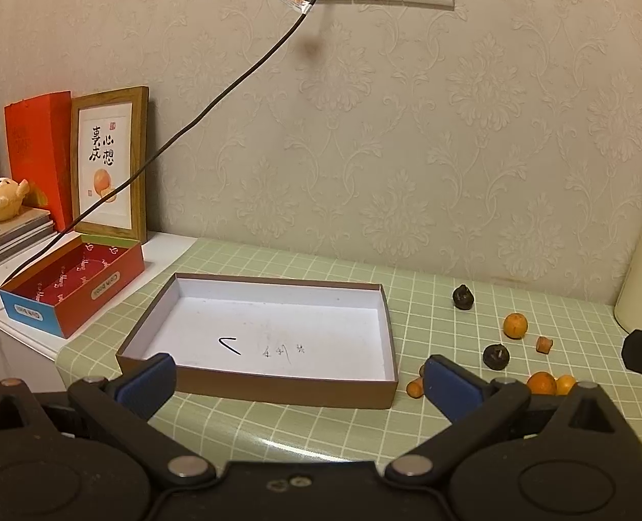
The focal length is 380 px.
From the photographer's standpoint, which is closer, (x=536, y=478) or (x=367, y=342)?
(x=536, y=478)

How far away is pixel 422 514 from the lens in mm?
49

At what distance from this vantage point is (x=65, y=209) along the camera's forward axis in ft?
2.66

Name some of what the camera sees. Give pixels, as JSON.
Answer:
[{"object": "power cable", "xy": [222, 95]}, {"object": "red open box", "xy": [75, 286]}]

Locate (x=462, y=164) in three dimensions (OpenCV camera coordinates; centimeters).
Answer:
(25.0, -16.9, 62.5)

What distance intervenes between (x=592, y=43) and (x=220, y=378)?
780 mm

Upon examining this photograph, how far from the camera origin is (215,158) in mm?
745

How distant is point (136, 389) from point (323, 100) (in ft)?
2.08

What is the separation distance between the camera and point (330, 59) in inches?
23.86

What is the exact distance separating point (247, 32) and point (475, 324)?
0.65 meters

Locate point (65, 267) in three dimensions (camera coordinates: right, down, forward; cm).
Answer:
(-51.1, 1.2, 64.0)

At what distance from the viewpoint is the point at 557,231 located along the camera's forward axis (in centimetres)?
61.8

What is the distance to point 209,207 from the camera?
0.80 m

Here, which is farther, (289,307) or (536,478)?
(289,307)

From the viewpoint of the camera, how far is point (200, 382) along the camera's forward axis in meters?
0.40

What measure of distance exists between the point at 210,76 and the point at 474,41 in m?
0.50

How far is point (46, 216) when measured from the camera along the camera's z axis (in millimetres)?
791

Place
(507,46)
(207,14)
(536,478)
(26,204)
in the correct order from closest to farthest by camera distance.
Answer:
1. (536,478)
2. (507,46)
3. (207,14)
4. (26,204)
